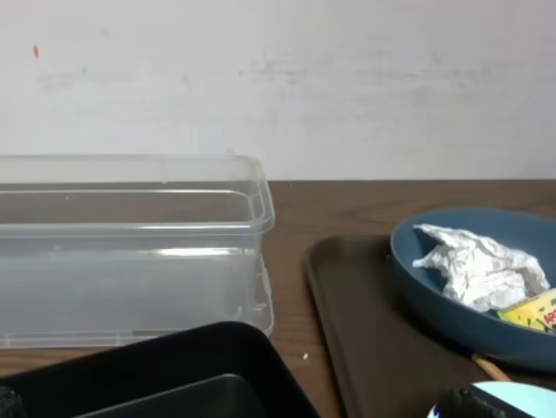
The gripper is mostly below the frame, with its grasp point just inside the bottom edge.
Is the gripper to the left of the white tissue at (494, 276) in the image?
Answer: yes
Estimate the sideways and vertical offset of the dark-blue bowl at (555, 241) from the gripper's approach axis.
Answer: right: 294mm; down: 98mm
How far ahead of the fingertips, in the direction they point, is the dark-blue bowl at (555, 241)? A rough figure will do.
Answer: around 294mm
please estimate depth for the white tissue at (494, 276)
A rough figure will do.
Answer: around 362mm
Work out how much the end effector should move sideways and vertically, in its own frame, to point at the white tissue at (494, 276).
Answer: right: 215mm; down: 106mm
